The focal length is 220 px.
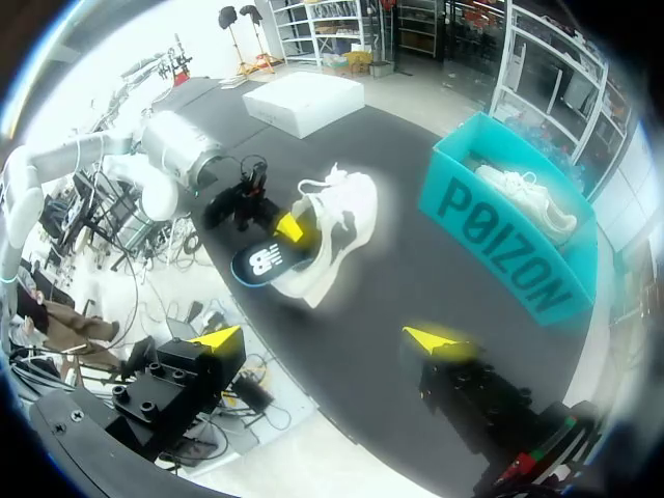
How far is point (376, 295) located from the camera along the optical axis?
1.199 feet

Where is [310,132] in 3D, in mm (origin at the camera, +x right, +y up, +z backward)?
(-45, 365, -601)

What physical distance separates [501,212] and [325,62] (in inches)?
135.47

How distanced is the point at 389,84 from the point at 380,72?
372 millimetres

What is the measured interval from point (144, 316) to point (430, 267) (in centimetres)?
187.4

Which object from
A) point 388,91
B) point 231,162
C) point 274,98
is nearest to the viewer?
point 231,162

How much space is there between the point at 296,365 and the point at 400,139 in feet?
2.023

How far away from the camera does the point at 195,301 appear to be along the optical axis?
4.018 feet

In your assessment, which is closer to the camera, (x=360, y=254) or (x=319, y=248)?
(x=319, y=248)

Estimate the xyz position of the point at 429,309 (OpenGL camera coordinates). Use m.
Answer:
(0.179, -0.100, -0.339)

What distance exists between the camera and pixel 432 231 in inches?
15.89

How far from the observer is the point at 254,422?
0.771 metres

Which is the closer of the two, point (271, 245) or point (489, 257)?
point (271, 245)

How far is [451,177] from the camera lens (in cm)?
30.4

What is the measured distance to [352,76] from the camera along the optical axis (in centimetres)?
249.8

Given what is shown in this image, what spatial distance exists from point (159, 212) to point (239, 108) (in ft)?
2.645

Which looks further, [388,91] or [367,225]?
[388,91]

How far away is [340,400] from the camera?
11.57 inches

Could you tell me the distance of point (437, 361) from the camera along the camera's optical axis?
67 mm

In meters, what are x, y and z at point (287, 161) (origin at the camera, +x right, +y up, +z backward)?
(-0.102, 0.245, -0.555)

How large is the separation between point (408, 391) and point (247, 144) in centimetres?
78.5

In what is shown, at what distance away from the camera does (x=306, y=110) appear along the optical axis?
0.533 meters

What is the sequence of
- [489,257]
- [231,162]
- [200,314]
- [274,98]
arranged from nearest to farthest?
1. [231,162]
2. [489,257]
3. [274,98]
4. [200,314]
